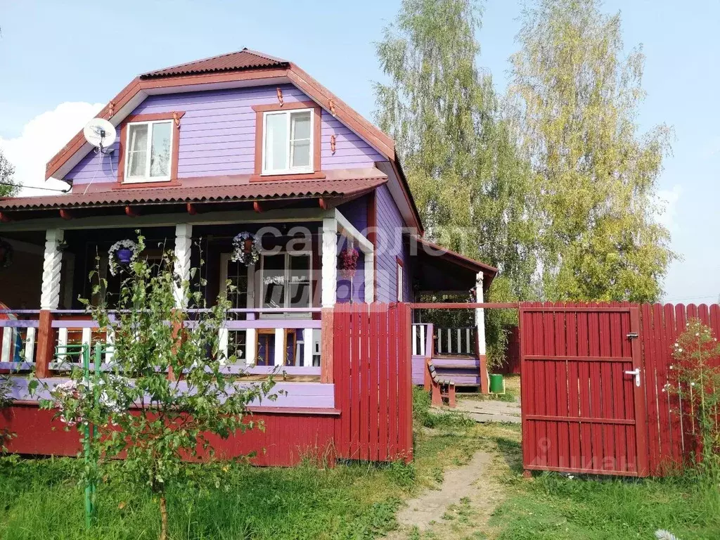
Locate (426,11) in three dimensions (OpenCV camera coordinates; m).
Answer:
(2.84, -11.03, 21.17)

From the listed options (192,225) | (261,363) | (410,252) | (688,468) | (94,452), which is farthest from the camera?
(410,252)

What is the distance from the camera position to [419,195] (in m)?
19.2

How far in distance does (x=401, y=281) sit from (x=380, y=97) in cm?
1069

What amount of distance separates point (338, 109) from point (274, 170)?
1.70 meters

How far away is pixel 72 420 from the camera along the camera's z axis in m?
3.70

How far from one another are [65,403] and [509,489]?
4499 millimetres

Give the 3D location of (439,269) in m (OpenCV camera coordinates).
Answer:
(2.50, -0.01, 15.52)

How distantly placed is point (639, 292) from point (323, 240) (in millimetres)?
13265

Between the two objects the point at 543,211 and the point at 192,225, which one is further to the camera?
the point at 543,211

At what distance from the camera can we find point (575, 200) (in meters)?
16.9

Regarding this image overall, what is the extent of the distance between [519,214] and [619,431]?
14095mm

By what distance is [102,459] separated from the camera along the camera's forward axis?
4.12 m

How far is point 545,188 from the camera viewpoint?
59.0ft

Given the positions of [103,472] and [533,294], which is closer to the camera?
[103,472]

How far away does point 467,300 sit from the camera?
756 inches

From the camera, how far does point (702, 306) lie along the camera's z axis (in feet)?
18.0

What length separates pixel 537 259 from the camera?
18.6m

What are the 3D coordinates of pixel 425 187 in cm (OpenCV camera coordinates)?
(254, -320, 1919)

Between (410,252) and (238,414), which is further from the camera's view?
(410,252)

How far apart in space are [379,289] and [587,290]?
9.67 m

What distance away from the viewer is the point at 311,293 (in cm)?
981

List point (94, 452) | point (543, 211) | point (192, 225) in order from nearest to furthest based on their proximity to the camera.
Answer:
point (94, 452), point (192, 225), point (543, 211)
